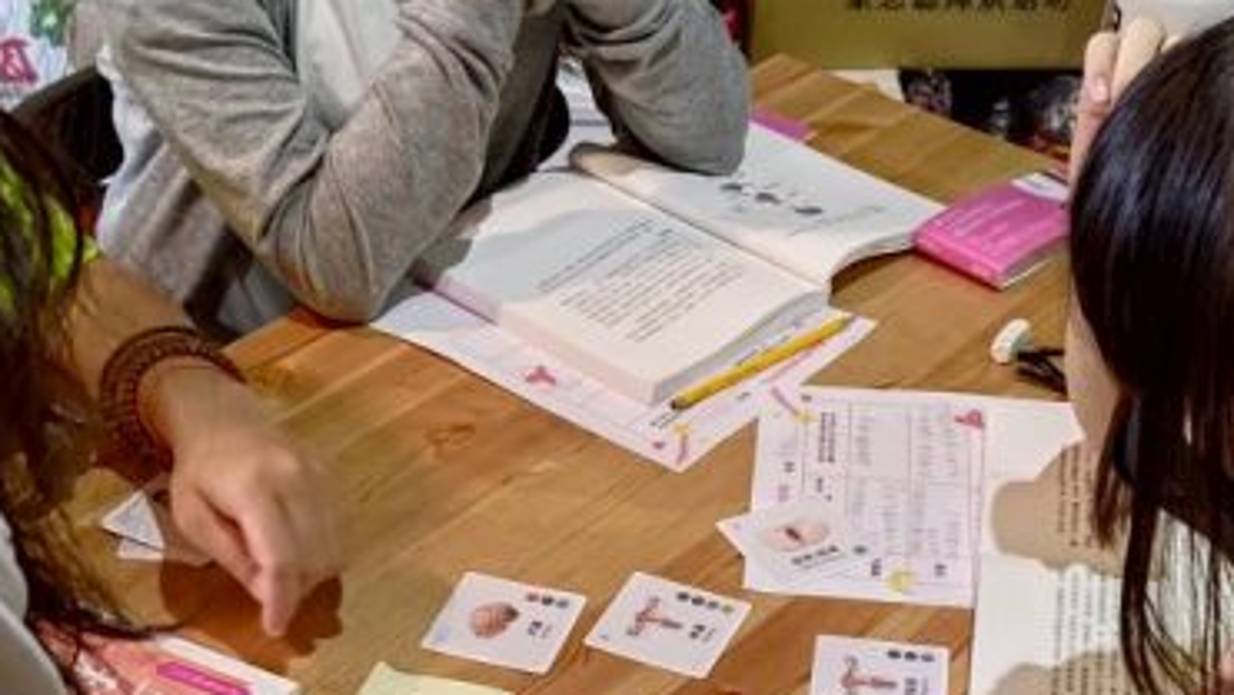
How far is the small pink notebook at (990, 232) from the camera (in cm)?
168.1
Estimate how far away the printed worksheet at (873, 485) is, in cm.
142.0
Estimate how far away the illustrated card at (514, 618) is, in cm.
128.7
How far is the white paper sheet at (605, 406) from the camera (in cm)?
151.2
